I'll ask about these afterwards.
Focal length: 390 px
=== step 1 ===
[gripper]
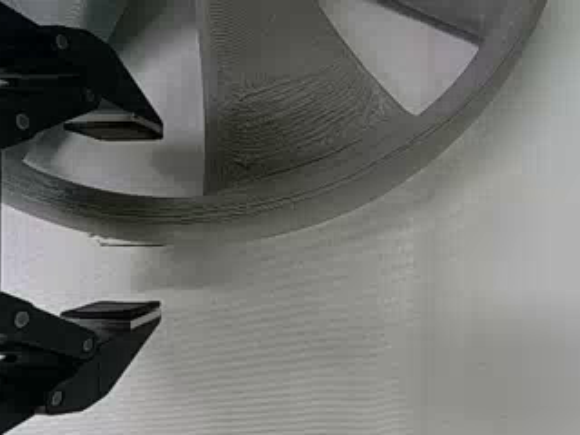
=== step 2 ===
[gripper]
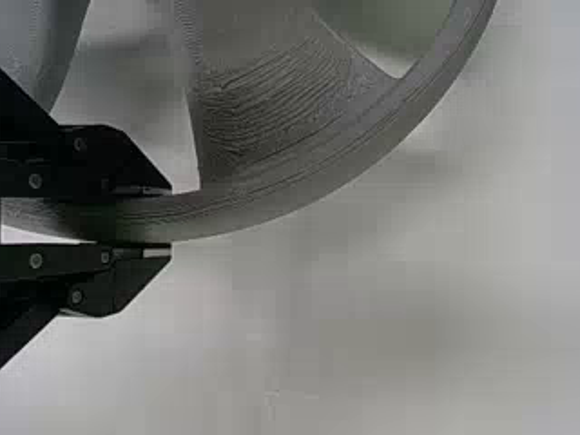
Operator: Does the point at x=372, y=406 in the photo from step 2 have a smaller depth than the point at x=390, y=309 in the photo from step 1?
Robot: no
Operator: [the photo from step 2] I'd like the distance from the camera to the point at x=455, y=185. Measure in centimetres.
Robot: 24.4 cm
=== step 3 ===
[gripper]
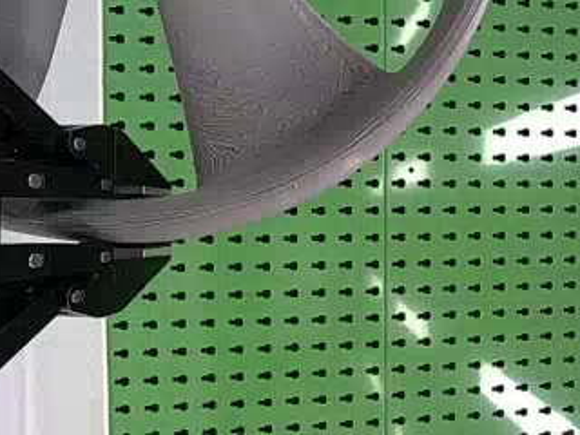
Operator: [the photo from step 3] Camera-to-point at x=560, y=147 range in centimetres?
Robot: 71.1 cm
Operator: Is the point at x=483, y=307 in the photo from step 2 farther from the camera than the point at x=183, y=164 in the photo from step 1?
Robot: yes
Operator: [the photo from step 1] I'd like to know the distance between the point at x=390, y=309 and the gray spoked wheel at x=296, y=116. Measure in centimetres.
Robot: 10.0 cm
